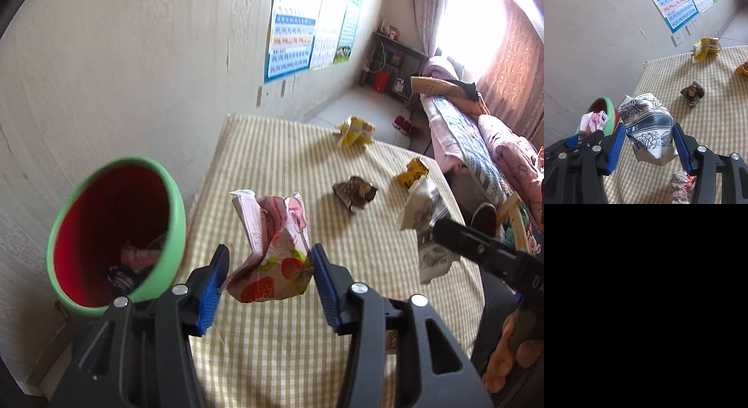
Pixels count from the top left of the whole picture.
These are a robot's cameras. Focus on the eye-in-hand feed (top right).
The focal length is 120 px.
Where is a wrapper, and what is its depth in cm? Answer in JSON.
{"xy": [648, 129], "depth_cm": 11.1}
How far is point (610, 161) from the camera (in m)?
0.068
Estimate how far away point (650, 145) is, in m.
0.104
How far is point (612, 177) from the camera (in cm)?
25.4
